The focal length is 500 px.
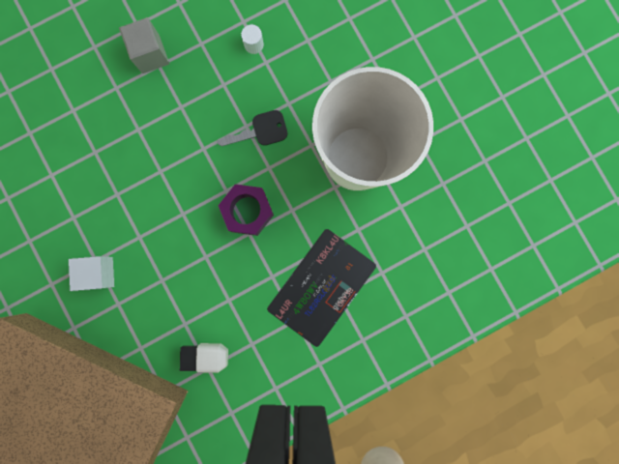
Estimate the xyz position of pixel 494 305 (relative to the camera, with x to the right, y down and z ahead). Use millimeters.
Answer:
(156, 62, 417)

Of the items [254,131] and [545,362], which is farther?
[545,362]

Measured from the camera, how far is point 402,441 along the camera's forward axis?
40.28 inches

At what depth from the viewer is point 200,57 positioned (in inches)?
16.91

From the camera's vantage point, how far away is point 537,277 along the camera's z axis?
1.374 ft

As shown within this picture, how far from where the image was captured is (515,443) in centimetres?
102.4

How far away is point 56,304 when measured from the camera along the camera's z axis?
0.415 m

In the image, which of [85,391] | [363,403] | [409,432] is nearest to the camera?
[85,391]

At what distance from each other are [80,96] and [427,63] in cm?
30.1

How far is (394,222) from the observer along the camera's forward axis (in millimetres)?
421

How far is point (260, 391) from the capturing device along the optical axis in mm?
411

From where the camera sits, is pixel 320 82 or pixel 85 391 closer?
pixel 85 391

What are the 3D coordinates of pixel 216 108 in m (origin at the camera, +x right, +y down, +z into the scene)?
(-0.080, -0.106, 0.427)

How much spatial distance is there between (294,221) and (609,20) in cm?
32.8

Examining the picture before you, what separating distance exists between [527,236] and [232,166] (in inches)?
10.16

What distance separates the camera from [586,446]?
1.025 meters

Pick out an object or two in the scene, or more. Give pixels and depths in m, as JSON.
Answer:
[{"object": "nut", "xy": [231, 203], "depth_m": 0.403}, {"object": "cup", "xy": [371, 128], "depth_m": 0.415}, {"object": "cap", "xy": [252, 39], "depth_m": 0.411}, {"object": "block", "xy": [91, 273], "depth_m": 0.391}, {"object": "plug", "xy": [203, 358], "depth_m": 0.395}, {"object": "key", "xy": [261, 130], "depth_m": 0.422}]

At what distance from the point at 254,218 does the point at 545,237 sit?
9.73 inches
